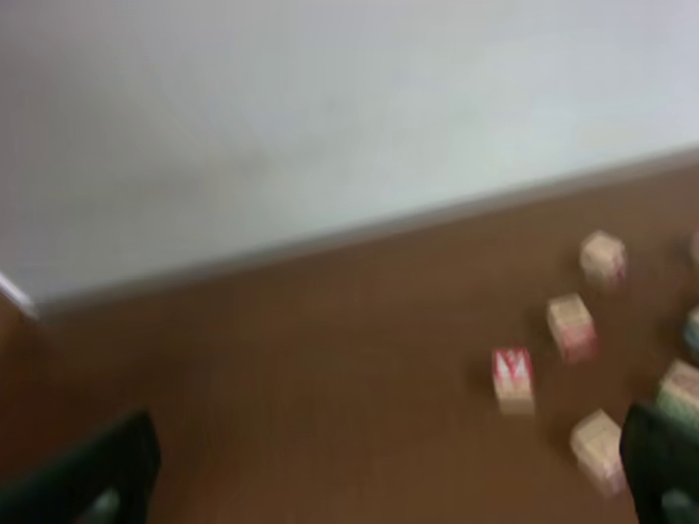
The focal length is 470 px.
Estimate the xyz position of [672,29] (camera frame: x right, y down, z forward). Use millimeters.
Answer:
(358, -259, 490)

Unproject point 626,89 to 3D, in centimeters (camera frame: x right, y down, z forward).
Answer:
(33.1, -20.6, 53.3)

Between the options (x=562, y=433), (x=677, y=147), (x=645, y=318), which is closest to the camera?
(x=562, y=433)

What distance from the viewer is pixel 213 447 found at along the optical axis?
0.462 m

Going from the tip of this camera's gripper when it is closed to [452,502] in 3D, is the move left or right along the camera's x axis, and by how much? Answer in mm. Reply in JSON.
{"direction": "right", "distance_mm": 72}

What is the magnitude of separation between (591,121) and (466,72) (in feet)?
0.579

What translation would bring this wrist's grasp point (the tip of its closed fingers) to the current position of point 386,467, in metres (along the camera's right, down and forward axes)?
(0.024, 0.140, 0.301)

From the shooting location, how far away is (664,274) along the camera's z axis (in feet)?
1.493

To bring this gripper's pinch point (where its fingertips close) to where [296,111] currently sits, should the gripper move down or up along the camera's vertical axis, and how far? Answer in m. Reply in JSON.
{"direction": "up", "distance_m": 0.206}

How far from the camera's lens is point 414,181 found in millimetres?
609

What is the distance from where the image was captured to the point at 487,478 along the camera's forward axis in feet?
1.195

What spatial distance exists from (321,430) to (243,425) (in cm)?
8.2

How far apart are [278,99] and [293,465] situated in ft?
1.253

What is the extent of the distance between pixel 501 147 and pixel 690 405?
1.185ft

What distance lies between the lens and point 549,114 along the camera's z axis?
0.552m

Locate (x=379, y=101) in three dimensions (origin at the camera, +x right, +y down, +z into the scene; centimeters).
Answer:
(3.5, -18.4, 54.1)

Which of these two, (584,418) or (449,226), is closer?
(584,418)

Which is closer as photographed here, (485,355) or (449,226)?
(485,355)

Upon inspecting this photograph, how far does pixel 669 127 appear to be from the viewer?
0.563 metres

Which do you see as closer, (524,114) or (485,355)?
(485,355)

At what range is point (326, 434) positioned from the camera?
43.6cm

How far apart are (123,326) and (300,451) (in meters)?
0.336

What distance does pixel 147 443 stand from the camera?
9.7 centimetres

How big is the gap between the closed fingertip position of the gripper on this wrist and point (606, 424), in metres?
0.319

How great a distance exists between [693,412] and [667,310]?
4.88 inches

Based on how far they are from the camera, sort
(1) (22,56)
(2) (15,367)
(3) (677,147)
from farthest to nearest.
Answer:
(2) (15,367) → (3) (677,147) → (1) (22,56)

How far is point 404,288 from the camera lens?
0.545 meters
